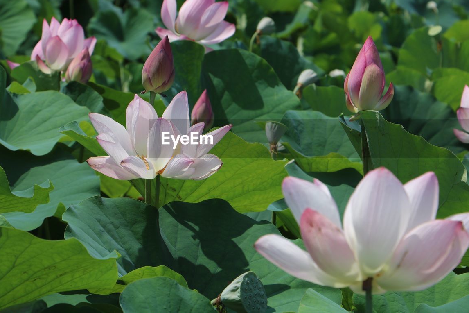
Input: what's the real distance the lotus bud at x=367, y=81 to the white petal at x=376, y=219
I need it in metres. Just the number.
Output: 0.459
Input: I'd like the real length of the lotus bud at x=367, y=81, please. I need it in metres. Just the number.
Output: 0.117
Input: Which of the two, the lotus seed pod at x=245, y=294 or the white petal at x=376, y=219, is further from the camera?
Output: lotus seed pod
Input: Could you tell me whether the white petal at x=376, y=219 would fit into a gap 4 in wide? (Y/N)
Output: Y
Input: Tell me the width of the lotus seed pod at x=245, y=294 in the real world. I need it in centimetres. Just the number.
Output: 6.0
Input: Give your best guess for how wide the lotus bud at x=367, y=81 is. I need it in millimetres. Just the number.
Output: 77
